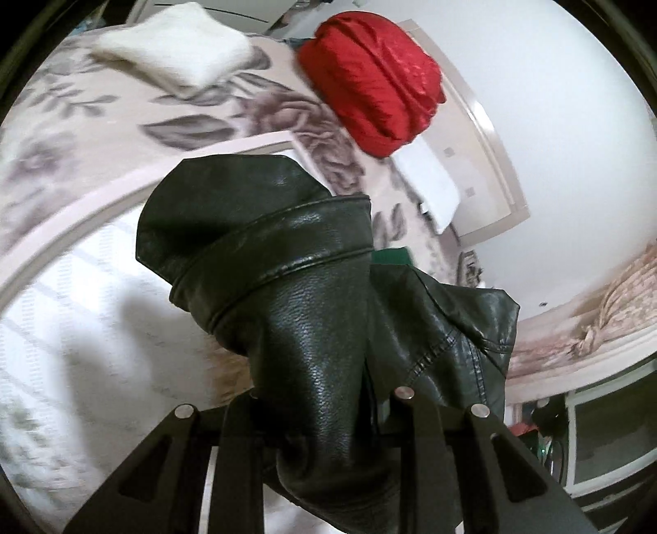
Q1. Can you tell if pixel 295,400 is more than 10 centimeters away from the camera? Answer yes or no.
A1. No.

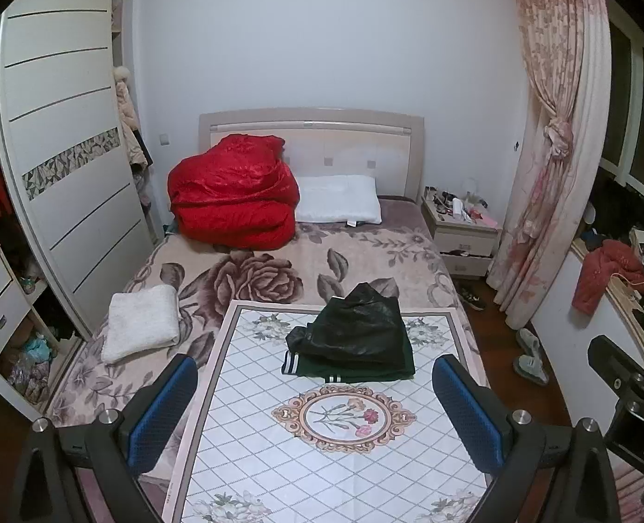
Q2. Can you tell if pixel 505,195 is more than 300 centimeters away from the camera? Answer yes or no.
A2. No.

